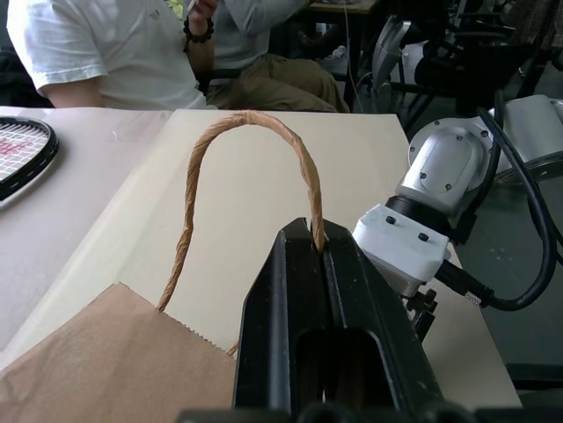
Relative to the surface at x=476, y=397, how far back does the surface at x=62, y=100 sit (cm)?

46.6cm

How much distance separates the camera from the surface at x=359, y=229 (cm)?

20.3cm

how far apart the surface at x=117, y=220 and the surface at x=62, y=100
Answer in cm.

47.8cm

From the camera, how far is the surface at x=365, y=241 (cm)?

19.7cm

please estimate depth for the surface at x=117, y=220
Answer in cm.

37.1cm

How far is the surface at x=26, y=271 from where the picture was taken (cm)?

31.6cm

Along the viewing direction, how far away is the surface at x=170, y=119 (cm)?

56.3cm

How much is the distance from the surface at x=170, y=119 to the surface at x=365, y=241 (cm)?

46.4cm

